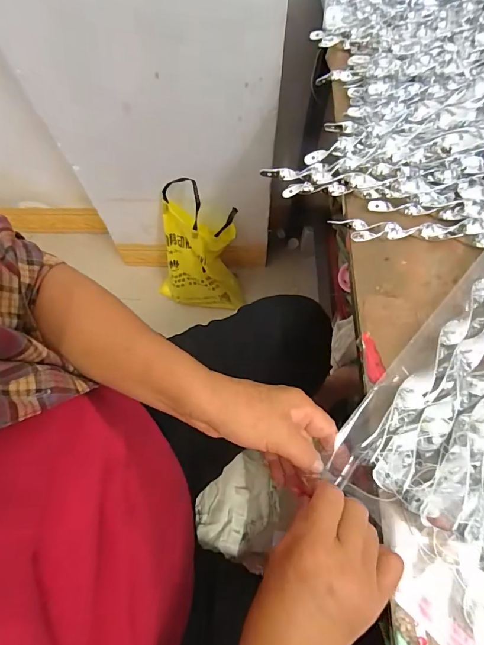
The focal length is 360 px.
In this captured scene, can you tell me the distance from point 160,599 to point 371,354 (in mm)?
263

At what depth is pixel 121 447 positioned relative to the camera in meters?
0.301

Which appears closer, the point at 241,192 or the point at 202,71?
the point at 202,71

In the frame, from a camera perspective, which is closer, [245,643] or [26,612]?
[26,612]

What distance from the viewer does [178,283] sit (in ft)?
3.488

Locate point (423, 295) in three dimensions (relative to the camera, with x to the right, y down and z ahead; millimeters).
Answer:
(180, -27, 361)

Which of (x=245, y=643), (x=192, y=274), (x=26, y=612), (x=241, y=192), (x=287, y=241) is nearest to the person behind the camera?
(x=26, y=612)

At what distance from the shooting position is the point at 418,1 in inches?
19.01

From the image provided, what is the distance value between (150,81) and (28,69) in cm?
20.4

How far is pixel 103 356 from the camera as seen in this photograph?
0.987 ft

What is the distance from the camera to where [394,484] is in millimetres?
293

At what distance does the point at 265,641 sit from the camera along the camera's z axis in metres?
0.216

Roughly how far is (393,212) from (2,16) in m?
0.636

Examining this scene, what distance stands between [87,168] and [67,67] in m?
0.229

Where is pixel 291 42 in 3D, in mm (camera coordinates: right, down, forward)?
(83, -472, 614)

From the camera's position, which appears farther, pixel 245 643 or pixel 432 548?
pixel 432 548

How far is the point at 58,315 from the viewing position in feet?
0.962

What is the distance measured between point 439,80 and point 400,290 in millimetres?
231

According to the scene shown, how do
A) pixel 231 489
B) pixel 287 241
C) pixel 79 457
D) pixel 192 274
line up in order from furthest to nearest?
pixel 287 241 → pixel 192 274 → pixel 231 489 → pixel 79 457

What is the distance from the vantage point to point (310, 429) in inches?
11.98

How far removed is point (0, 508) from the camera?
205 mm

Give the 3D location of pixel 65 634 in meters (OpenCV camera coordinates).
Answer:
(-0.104, 0.184, 0.215)

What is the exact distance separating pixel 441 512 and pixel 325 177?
306mm
